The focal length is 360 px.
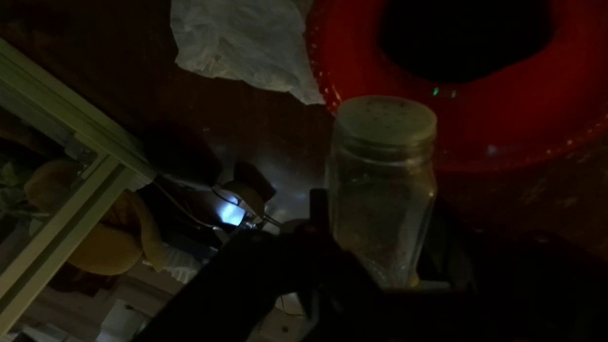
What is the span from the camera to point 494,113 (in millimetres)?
210

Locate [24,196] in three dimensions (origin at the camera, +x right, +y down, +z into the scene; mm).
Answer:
(-542, 50, 694)

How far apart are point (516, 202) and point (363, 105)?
8.78 inches

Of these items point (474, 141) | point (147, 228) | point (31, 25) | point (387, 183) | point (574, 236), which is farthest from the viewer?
point (147, 228)

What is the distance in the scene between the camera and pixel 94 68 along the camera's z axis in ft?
1.239

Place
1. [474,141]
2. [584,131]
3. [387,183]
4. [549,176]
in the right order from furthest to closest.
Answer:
1. [549,176]
2. [474,141]
3. [584,131]
4. [387,183]

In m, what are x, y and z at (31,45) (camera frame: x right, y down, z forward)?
(-0.294, -0.135, 0.385)

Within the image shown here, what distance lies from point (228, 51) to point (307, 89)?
6.7 centimetres

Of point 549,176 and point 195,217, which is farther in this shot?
point 195,217

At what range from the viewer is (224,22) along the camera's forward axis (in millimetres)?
249

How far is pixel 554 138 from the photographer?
0.183 m

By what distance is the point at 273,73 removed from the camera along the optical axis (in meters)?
0.270

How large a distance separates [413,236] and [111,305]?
204.0cm

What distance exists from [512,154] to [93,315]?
2079mm

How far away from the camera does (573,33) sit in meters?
0.165

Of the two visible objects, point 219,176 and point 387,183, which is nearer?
point 387,183

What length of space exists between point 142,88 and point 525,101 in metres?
0.344

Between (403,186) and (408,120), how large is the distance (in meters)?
0.025

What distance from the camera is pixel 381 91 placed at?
0.229m

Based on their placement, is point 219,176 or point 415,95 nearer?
point 415,95

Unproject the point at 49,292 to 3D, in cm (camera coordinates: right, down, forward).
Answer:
(-126.2, 60.5, 177.2)

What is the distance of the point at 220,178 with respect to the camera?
1.592 feet

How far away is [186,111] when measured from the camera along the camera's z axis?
37.9 cm
